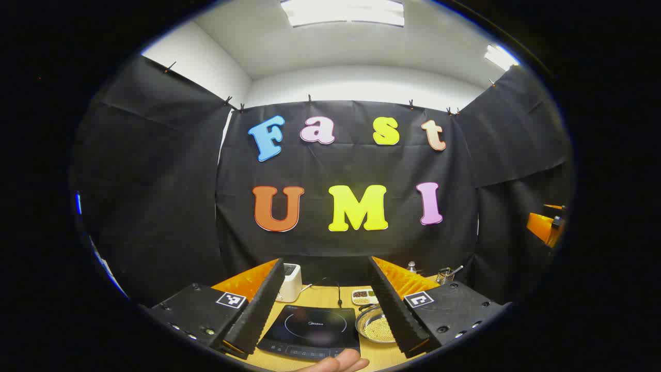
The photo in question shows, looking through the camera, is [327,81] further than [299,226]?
Yes

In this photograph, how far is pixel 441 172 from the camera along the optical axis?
0.915 metres

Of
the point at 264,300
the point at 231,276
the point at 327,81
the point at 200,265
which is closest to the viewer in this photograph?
the point at 264,300

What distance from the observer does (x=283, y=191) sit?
94.7 cm

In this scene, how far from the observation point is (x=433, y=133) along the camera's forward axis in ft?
3.236

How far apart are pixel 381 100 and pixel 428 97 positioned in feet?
2.012

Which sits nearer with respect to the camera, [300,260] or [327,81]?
[300,260]

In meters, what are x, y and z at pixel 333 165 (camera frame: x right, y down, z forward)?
(0.028, -0.161, 0.986)

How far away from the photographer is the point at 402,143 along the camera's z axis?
39.13 inches

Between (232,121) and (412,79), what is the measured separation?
1959 millimetres

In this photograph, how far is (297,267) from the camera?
701 millimetres

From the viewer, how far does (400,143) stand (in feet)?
3.266

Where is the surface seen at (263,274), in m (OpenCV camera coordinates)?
(-0.055, 0.080, 0.112)

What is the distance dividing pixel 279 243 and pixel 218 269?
0.464 m

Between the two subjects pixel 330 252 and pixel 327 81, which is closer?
pixel 330 252

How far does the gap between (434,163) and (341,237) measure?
819 millimetres

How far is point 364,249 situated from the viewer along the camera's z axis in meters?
0.863

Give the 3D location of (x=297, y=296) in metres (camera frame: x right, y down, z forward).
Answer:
(-0.142, 0.540, 0.578)

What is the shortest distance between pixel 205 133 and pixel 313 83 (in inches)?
53.11

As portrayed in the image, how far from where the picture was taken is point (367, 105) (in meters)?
1.102

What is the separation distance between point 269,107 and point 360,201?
1034 millimetres

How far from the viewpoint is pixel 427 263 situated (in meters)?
0.763

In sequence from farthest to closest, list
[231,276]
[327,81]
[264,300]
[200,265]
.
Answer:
[327,81], [231,276], [200,265], [264,300]
